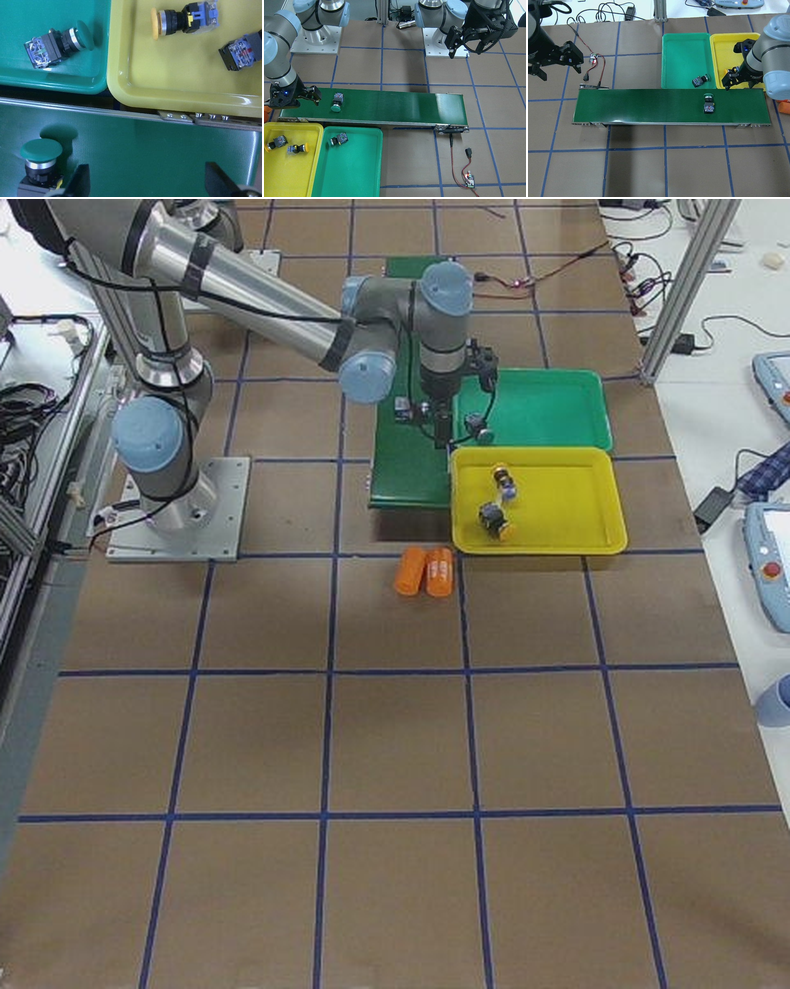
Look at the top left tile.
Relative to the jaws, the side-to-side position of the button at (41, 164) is 10.3 cm left.
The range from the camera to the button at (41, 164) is 19.3 cm.
